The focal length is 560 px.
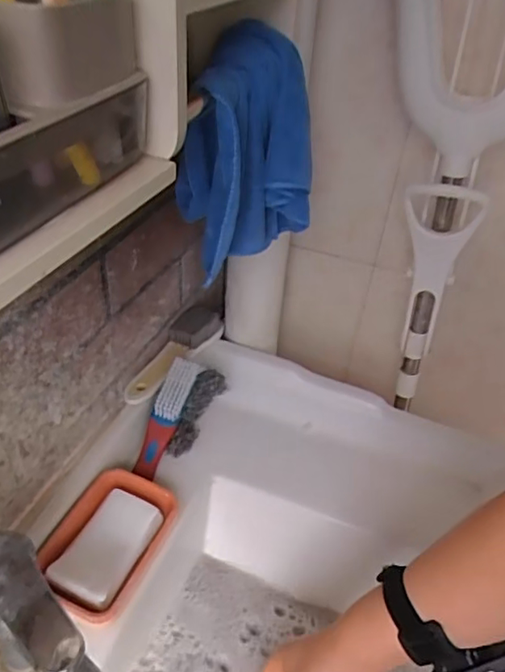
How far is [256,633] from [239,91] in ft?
1.707

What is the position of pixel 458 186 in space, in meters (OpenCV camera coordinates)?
(0.210, -0.152, 0.571)

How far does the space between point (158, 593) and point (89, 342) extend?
284 mm

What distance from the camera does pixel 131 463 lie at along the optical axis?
2.057ft

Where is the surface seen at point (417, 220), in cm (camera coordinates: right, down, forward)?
(18.1, -12.7, 61.5)

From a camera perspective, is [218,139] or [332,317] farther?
[332,317]

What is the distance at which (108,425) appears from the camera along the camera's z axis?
0.610 m

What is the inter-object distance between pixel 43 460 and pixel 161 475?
0.448ft

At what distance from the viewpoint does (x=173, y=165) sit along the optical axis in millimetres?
364

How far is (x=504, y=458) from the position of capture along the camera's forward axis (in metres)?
0.642

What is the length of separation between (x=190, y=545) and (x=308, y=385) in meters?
0.235

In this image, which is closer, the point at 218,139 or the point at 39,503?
the point at 218,139

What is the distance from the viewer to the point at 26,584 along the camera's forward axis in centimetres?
35.1

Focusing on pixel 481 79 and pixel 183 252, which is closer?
pixel 481 79

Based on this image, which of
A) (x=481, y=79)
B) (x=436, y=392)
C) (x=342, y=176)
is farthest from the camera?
(x=436, y=392)

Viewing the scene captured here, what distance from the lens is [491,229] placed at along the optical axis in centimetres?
64.7

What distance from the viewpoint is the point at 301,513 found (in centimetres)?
60.7

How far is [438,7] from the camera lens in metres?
0.533

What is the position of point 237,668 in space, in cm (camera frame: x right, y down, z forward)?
(-1.5, 32.5, 54.2)

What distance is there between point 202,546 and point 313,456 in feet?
0.538

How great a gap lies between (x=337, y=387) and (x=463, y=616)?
0.344 meters

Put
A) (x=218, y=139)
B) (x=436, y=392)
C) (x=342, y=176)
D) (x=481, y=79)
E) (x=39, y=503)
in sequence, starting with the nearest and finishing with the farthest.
(x=218, y=139) → (x=39, y=503) → (x=481, y=79) → (x=342, y=176) → (x=436, y=392)

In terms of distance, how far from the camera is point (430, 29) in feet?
1.803
